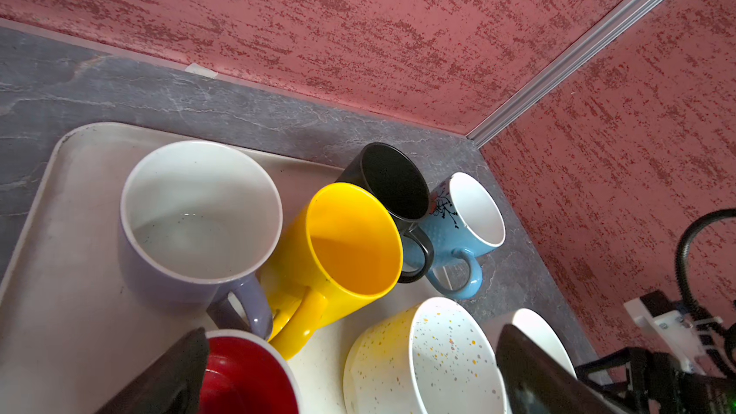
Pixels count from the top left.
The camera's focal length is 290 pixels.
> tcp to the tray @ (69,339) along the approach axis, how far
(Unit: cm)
Approx. 5.4 centimetres
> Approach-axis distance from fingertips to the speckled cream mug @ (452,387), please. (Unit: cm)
Approx. 7.9 centimetres
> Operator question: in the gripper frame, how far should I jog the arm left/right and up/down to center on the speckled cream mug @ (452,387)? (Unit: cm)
8.3 centimetres right; 16.2 centimetres down
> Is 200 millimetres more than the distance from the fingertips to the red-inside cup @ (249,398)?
Yes
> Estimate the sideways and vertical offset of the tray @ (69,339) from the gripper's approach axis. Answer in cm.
16.5 centimetres left; 7.0 centimetres down
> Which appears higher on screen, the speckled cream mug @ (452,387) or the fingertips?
The fingertips
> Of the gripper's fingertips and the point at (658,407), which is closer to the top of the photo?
The gripper's fingertips
